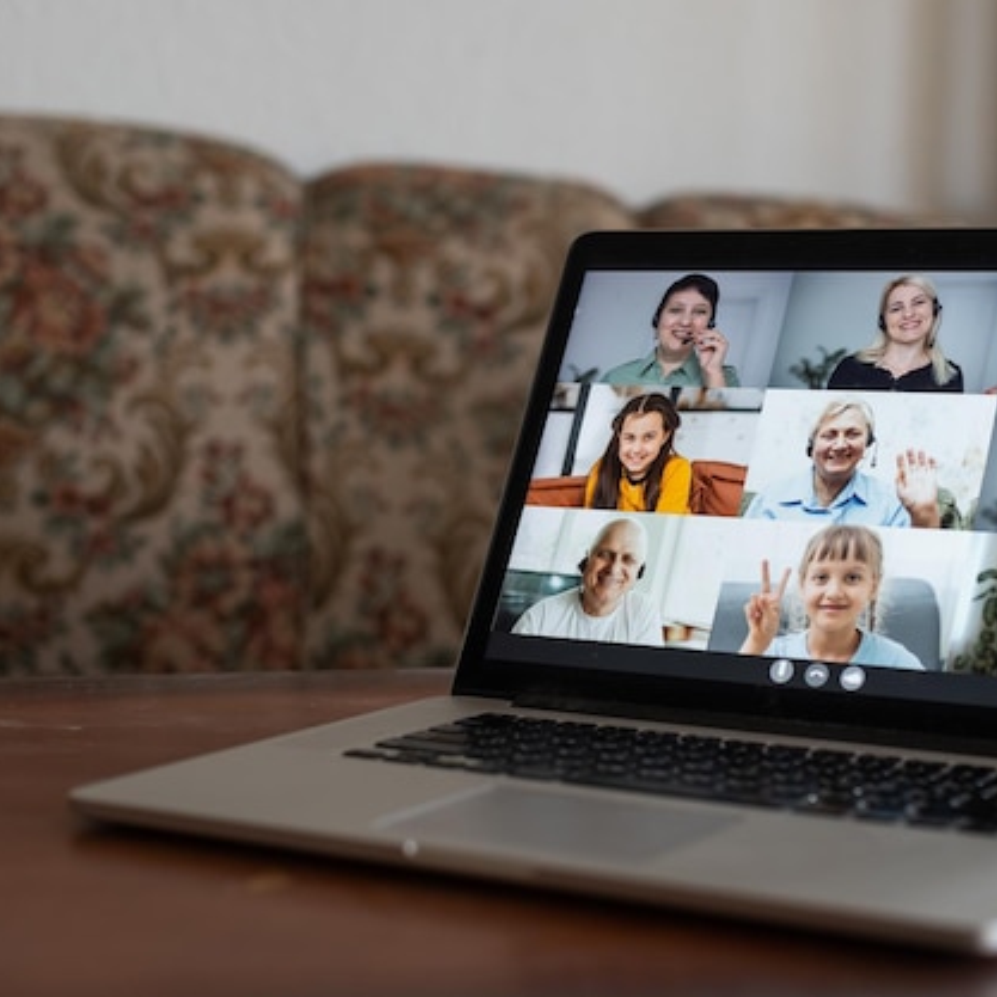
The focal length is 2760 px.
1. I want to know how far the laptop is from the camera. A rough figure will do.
Looks like 1109 millimeters.
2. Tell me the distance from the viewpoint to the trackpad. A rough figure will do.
It's 917 millimeters away.
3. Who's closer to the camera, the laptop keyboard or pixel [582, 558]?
I'd say the laptop keyboard.
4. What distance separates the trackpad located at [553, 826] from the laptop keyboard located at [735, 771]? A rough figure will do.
~101 millimeters
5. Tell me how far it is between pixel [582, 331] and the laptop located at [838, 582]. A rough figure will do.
Estimated: 183 millimeters.
